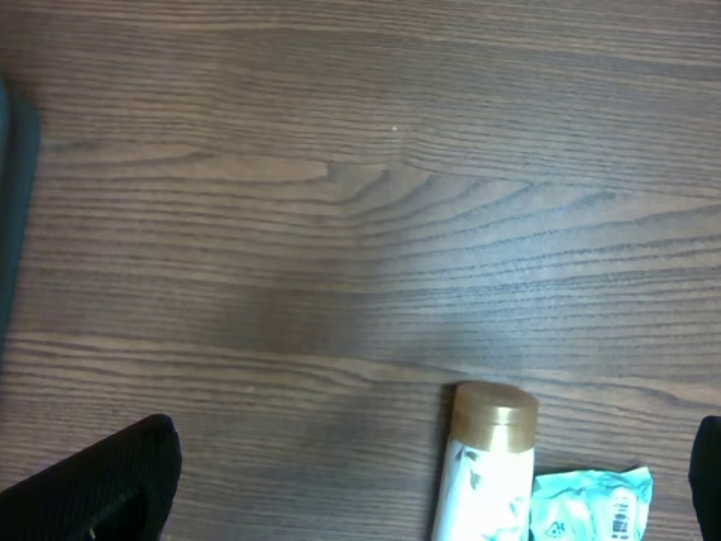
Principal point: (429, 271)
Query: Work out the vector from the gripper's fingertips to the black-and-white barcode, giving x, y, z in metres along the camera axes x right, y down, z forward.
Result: (0.115, 0.112, 0.190)
